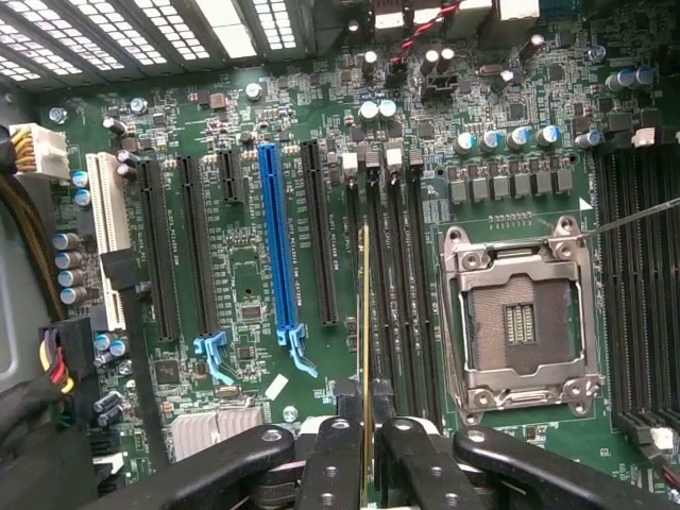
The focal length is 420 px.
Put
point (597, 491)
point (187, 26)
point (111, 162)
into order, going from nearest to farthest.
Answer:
point (597, 491) → point (187, 26) → point (111, 162)

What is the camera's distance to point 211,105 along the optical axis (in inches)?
8.14

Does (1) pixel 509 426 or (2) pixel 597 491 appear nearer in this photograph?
(2) pixel 597 491

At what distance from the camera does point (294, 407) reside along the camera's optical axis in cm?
21.5

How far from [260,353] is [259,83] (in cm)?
13.6

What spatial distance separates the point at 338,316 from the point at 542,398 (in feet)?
0.362

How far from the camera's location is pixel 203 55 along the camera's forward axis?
0.193 m

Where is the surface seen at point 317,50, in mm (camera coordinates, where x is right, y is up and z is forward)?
(-11, 103, 205)

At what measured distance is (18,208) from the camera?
0.191m

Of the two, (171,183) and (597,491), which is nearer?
(597,491)

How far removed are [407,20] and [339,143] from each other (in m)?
0.063

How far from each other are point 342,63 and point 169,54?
8.1 cm

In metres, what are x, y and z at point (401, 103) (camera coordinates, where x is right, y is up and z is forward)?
(0.031, 0.078, 0.207)

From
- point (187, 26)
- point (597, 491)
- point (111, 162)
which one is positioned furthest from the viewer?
point (111, 162)

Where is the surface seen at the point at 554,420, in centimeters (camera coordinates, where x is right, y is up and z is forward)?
(11.1, -8.2, 21.3)

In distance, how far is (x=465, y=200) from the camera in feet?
0.679

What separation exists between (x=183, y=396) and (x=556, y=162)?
0.735 ft

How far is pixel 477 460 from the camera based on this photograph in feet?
0.308

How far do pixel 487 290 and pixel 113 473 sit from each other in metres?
0.214

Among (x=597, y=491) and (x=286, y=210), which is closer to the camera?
(x=597, y=491)

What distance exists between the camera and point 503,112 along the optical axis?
20.6cm

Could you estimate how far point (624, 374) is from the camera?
20.9 centimetres

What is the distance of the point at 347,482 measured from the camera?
0.260ft
